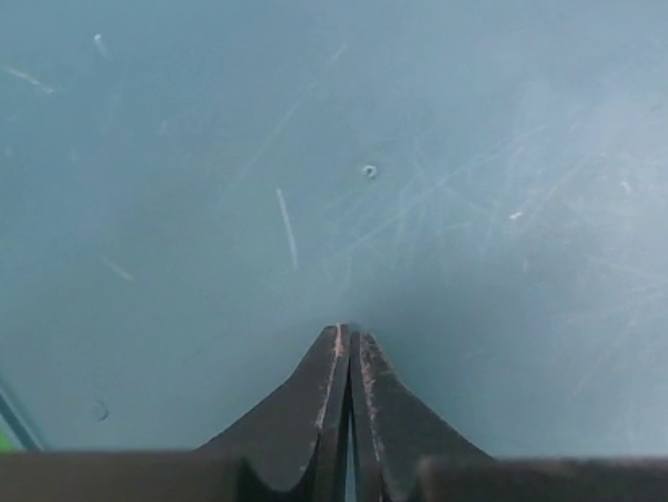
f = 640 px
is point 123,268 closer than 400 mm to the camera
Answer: Yes.
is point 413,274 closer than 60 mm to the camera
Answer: No.
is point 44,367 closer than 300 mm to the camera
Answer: Yes.
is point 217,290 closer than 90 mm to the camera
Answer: No.
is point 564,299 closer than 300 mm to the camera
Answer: Yes.
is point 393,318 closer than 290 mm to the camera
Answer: Yes.
